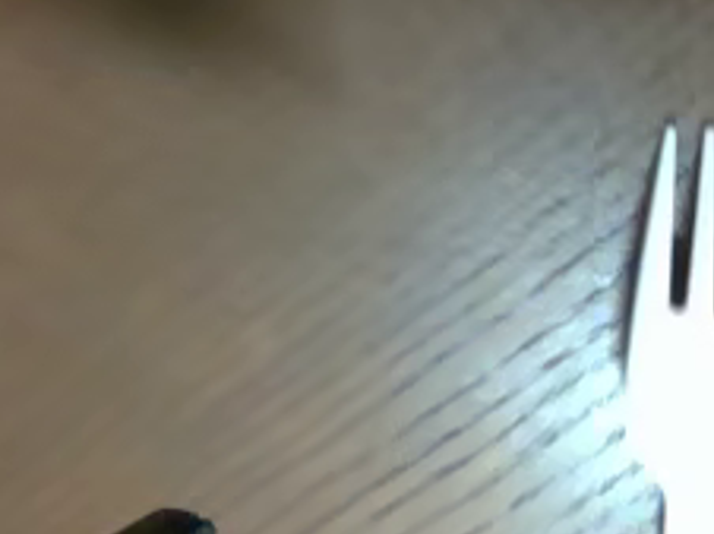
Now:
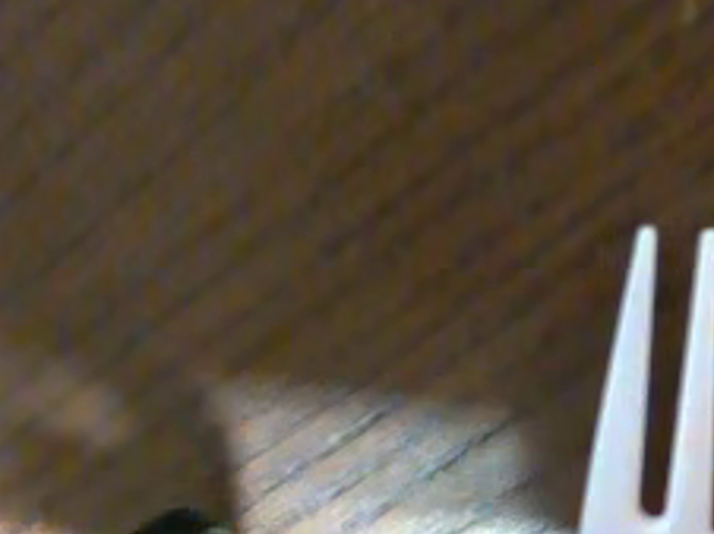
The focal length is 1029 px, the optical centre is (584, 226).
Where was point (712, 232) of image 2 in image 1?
[708, 120]
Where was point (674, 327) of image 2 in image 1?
[682, 183]
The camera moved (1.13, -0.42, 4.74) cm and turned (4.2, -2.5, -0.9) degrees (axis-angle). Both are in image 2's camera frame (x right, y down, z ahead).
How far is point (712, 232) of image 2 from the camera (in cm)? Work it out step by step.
Match in image 1: (708, 120)
Lens distortion: small
With the camera's turn undone = (708, 120) rotated by (-4.2, 2.5, 0.9) degrees = (754, 198)
Disparity in x = 754 - 712 = 42 px
Pixels from centre = 754 - 584 = 170 px
Depth = (focal length * move right - pixels from centre * move ahead) / disparity = (1029 * 1.13 - 170 * 4.74) / 42 = (1162.77 - 805.8) / 42 = 356.97 / 42 = 8.5 cm
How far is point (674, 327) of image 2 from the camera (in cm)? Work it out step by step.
Match in image 1: (682, 183)
Lens distortion: small
With the camera's turn undone = (682, 183) rotated by (-4.2, 2.5, 0.9) degrees = (728, 260)
Disparity in y = 260 - 327 = -67 px
Pixels from centre = 260 - 226 = 34 px
Depth = (focal length * move down - pixels from centre * move ahead) / disparity = (1029 * (-0.42) - 34 * 4.74) / (-67) = (-432.18 - 161.16) / (-67) = -593.34 / (-67) = 8.9 cm
